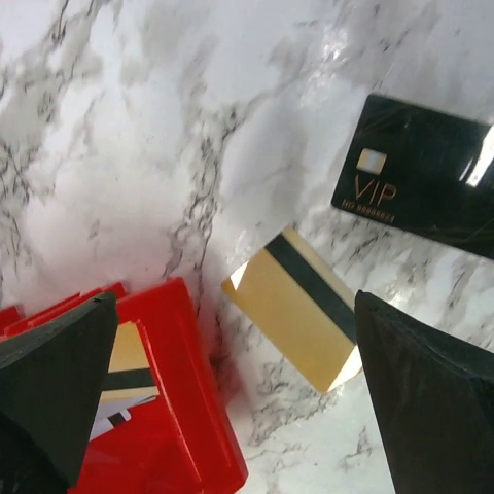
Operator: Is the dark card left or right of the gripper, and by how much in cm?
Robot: 9.7cm right
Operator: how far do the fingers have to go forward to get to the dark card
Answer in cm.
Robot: Approx. 5.4cm
